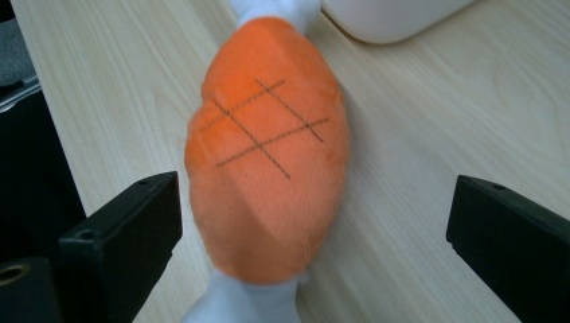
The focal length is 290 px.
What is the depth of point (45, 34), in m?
0.221
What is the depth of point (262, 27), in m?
0.139
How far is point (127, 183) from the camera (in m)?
0.174
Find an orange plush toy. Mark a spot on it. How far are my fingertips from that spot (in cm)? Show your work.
Where the fingertips would meet: at (307, 178), depth ≈ 11.2 cm
Orange plush toy: at (268, 141), depth ≈ 11.8 cm
Ahead = object depth - fingertip depth = 11.8 - 11.2 = 0.6 cm
Right of the fingertips ≈ -1.5 cm
Down from the fingertips ≈ -1.4 cm
Distance = √(ahead² + right² + down²) = √(0.6² + (-1.5)² + (-1.4)²) = 2.1 cm
